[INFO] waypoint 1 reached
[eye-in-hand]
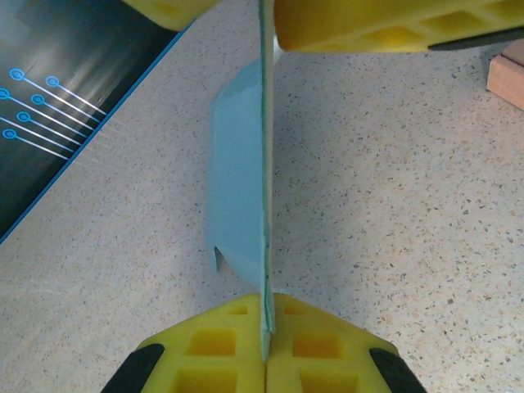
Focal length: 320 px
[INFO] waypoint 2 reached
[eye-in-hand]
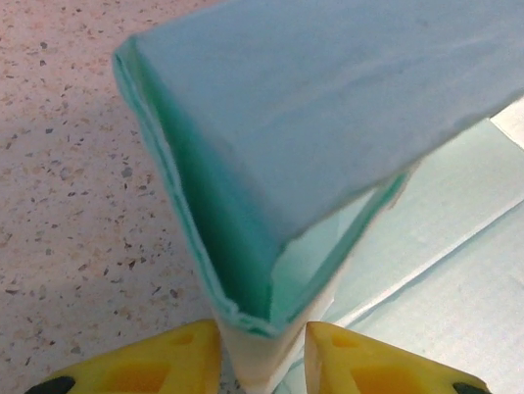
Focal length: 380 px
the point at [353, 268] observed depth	14.8 cm
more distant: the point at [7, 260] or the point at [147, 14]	the point at [147, 14]
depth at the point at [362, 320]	14.0 cm
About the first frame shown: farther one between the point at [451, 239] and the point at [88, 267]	the point at [88, 267]
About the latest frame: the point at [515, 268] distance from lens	15.6 cm
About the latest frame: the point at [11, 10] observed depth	19.0 cm
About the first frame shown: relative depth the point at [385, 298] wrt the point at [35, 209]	-29.8 cm
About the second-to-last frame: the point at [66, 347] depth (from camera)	41.6 cm
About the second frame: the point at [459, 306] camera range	14.6 cm
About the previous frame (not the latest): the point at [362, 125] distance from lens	31.7 cm
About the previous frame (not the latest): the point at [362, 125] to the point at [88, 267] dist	40.3 cm
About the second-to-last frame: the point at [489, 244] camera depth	23.9 cm
